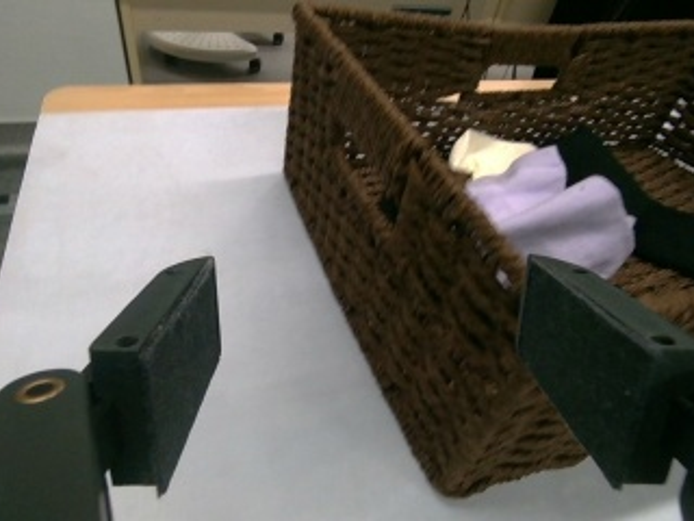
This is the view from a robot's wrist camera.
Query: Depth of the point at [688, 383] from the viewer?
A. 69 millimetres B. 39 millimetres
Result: A.
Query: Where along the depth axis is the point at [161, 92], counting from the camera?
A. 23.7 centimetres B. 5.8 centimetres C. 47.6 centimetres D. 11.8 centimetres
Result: C.
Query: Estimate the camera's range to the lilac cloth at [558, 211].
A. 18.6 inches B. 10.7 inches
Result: B.
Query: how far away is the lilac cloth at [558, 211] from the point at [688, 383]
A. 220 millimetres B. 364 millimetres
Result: A.
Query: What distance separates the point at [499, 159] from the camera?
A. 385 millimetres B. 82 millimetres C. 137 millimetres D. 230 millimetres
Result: A.
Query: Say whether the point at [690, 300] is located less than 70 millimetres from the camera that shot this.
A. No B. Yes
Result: A.
